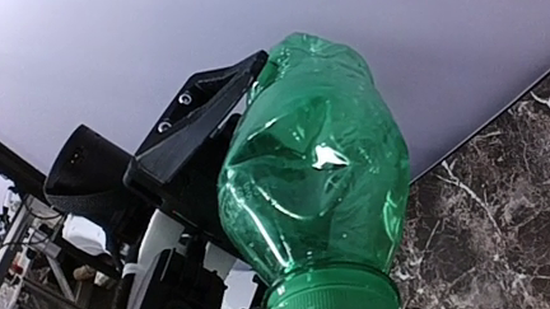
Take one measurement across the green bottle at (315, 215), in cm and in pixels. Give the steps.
Real size: about 5.1 cm
Edge pixels: (220, 210), (403, 220)
Apparent size = sqrt((403 - 220)^2 + (220 - 210)^2) = 183 px
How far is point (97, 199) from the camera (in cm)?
24.8
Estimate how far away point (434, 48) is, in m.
0.572
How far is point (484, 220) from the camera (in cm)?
50.2
